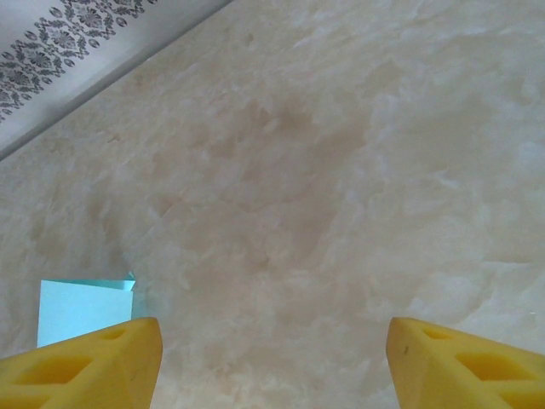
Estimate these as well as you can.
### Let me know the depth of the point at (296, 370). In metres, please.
~0.231 m

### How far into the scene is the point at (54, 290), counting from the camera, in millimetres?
~315 mm

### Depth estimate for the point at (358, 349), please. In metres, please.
~0.216 m

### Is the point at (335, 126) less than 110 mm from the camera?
no

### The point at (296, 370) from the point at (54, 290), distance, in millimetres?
~241 mm

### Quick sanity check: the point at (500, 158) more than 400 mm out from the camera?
no

